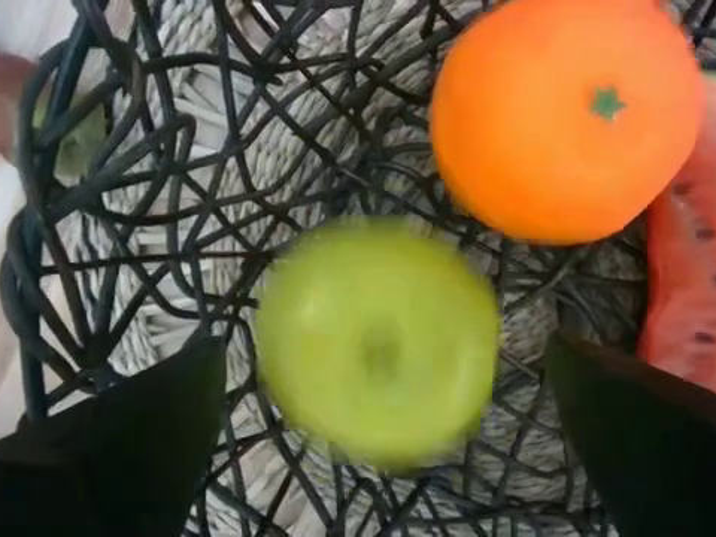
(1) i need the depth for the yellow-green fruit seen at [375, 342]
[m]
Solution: About 0.135 m.
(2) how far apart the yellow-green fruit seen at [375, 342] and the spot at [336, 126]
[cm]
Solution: Somewhere around 9.0 cm.
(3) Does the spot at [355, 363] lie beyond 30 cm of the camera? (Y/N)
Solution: N
